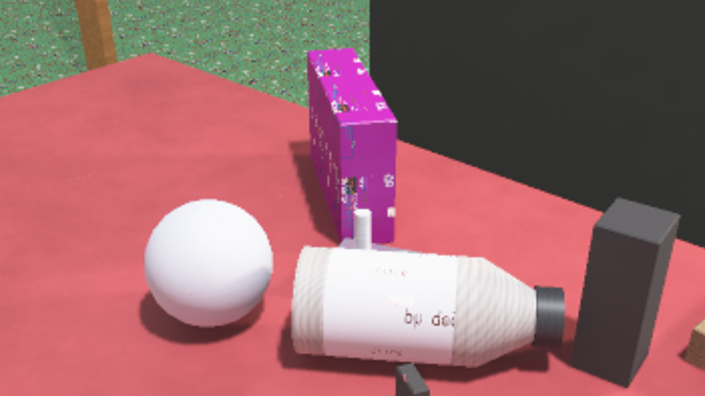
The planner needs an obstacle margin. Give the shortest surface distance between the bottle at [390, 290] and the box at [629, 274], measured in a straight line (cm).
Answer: 0.8
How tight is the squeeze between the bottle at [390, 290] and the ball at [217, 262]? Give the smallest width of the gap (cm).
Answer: 2.0
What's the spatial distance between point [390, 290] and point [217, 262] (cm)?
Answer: 8.7
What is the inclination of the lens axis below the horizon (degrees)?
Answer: 28
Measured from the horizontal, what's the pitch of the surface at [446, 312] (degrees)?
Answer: 57
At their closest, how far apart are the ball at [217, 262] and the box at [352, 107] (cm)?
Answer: 6.4
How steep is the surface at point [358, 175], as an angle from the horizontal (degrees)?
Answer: 90
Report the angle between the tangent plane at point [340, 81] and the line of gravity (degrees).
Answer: 90
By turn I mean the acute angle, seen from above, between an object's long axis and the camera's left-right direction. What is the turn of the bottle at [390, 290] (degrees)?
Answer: 7
